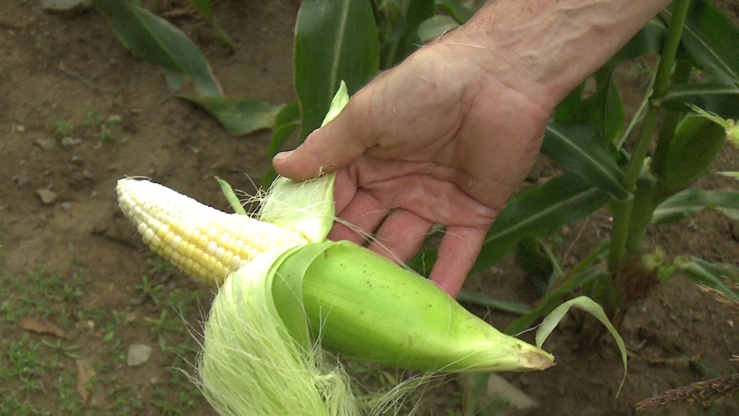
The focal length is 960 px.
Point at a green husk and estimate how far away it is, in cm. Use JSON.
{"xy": [290, 340], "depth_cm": 45.9}
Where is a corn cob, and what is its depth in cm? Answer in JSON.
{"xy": [331, 286], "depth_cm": 46.3}
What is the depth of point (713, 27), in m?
0.55
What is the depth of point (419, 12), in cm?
69.3
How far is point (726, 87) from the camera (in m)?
0.54
